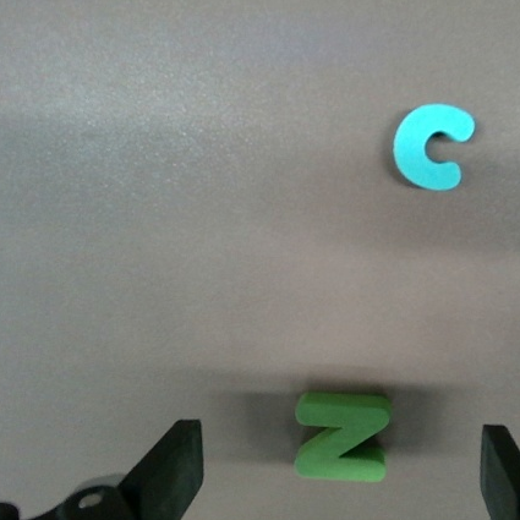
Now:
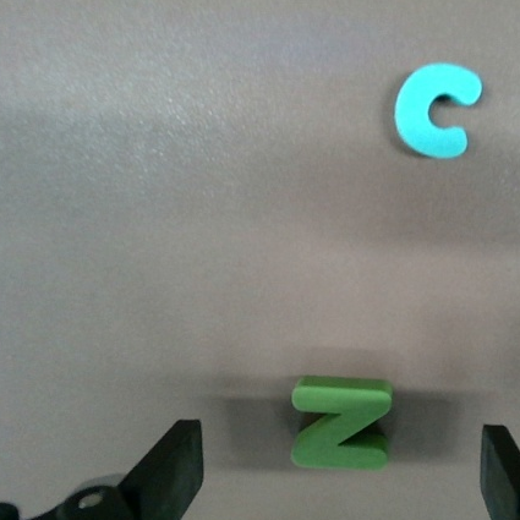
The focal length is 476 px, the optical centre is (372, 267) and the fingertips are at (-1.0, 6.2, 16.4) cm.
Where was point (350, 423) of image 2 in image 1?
[350, 436]
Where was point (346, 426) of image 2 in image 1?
[347, 439]
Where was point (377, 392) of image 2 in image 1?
[376, 408]
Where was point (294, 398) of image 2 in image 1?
[297, 412]
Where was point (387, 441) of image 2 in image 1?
[385, 452]
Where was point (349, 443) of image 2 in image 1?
[349, 455]
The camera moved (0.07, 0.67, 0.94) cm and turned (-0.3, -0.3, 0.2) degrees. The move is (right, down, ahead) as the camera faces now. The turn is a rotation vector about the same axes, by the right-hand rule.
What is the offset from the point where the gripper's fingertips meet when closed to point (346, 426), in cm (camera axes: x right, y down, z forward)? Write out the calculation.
Match in image 1: (347, 439)
Lens distortion: small
Without the rotation = (347, 439) rotated by (0.3, 0.3, -0.2) degrees = (350, 436)
Disparity in y = 436 - 426 = 10 px
Pixels from centre = 436 - 267 = 169 px
Depth = (focal length * move down - pixels from centre * move ahead) / disparity = (476 * 0.67 - 169 * 0.94) / 10 = (318.92 - 158.86) / 10 = 160.06 / 10 = 16.0 cm
Right of the camera = (x - centre x) * depth / focal length = (346 - 372) * 16.0 / 476 = -0.9 cm
Down from the camera = (y - centre y) * depth / focal length = (426 - 267) * 16.0 / 476 = 5.3 cm
Offset = (right, down, depth) - fingertips = (-0.9, 5.3, 16.0) - (-1.0, 6.2, 16.4) = (0.1, -0.9, -0.4) cm
Between the fingers? yes
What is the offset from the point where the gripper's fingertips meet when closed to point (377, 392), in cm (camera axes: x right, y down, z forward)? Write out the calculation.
Match in image 1: (376, 408)
Lens distortion: small
Without the rotation = (376, 408) rotated by (0.3, 0.3, -0.2) degrees = (379, 405)
Disparity in y = 405 - 392 = 13 px
Pixels from centre = 405 - 267 = 138 px
Depth = (focal length * move down - pixels from centre * move ahead) / disparity = (476 * 0.67 - 138 * 0.94) / 13 = (318.92 - 129.72) / 13 = 189.2 / 13 = 14.6 cm
Right of the camera = (x - centre x) * depth / focal length = (377 - 372) * 14.6 / 476 = 0.2 cm
Down from the camera = (y - centre y) * depth / focal length = (392 - 267) * 14.6 / 476 = 3.8 cm
Offset = (right, down, depth) - fingertips = (0.2, 3.8, 14.6) - (-1.0, 6.2, 16.4) = (1.2, -2.4, -1.8) cm
Between the fingers? no
